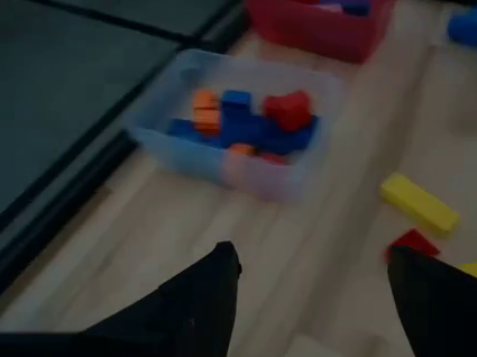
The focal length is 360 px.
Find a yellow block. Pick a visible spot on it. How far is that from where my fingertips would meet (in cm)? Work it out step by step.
Where the fingertips would meet: at (320, 263), depth ≈ 11.0 cm
Yellow block: at (402, 192), depth ≈ 34.3 cm
Forward = object depth − fingertip depth = 34.3 − 11.0 = 23.3 cm
Right of the fingertips ≈ 9.9 cm
Down from the fingertips ≈ -2.6 cm
Straight-line distance = √(forward² + right² + down²) = √(23.3² + 9.9² + (-2.6)²) = 25.4 cm
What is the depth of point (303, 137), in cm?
38.0
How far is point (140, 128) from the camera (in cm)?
33.7
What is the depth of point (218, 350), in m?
0.08
